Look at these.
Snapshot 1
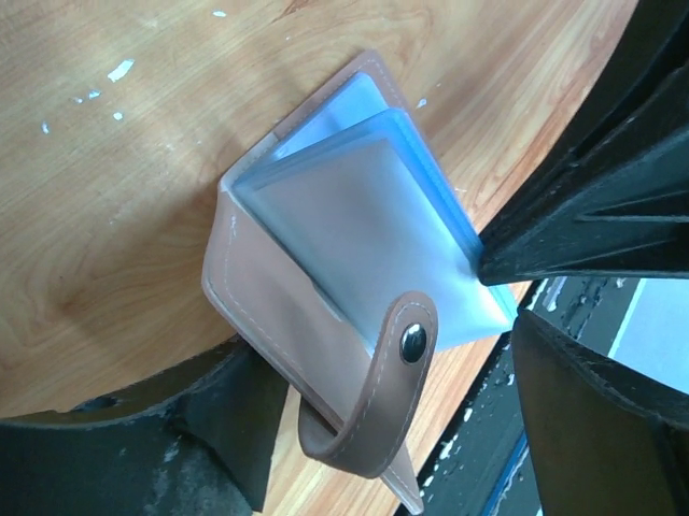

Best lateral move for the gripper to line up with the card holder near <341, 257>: left.
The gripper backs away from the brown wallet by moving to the right.
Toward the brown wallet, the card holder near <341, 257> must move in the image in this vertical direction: down.
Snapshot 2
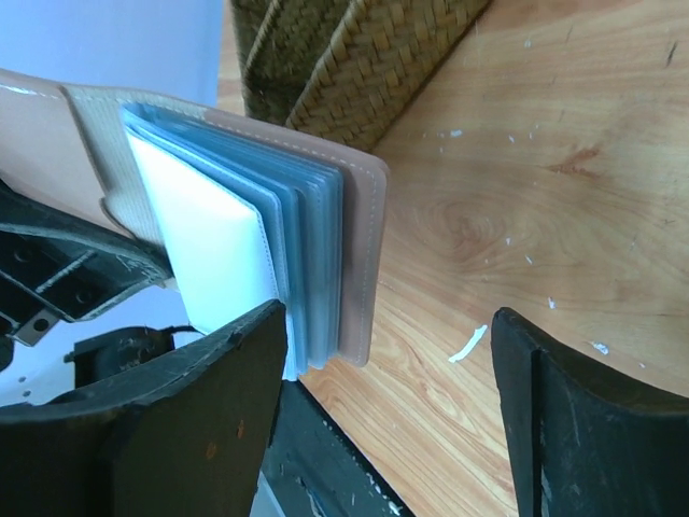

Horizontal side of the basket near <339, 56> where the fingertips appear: right
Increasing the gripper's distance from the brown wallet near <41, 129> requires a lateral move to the right.
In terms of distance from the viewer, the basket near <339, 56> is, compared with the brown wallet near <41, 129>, farther.
